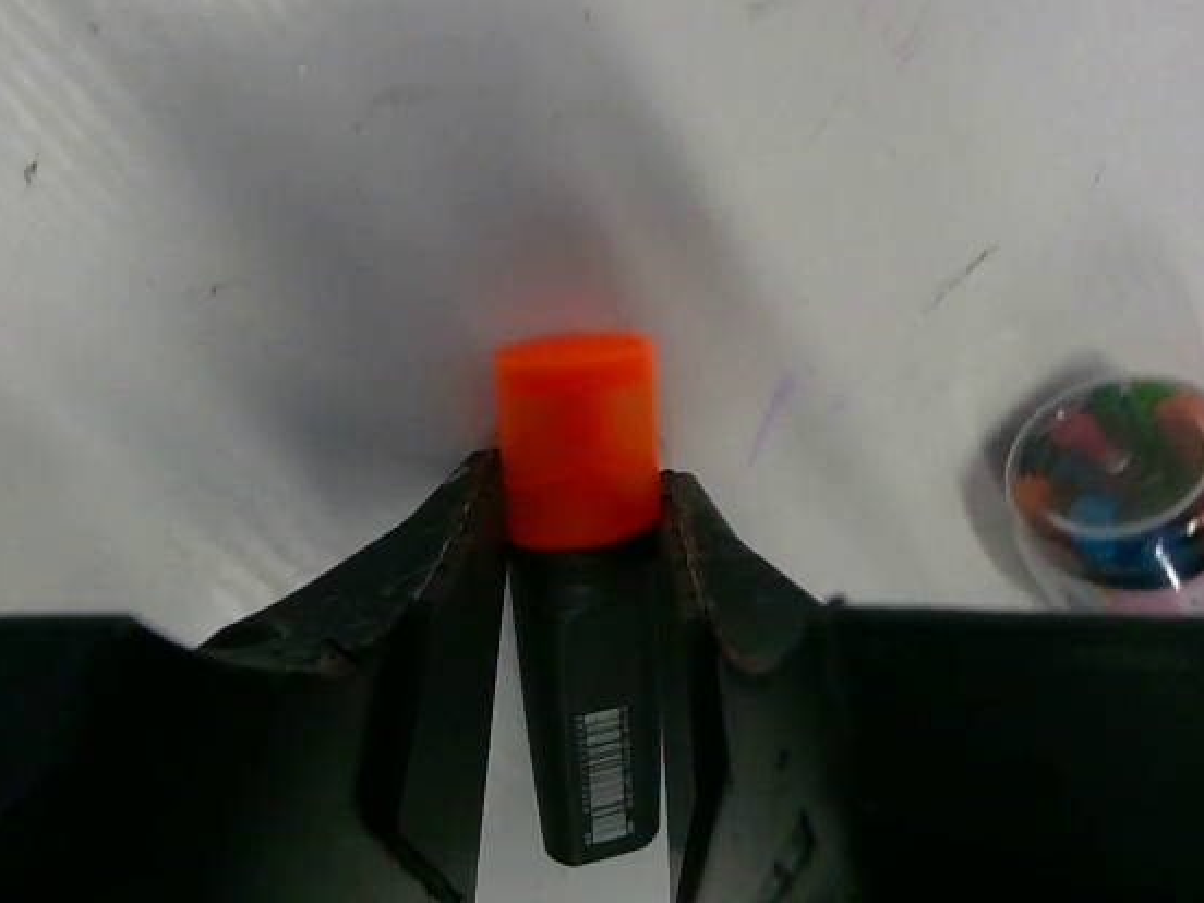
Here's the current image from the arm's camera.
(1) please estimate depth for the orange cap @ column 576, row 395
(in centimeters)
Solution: approx. 13.4 cm
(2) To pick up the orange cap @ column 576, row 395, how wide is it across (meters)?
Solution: approx. 0.025 m
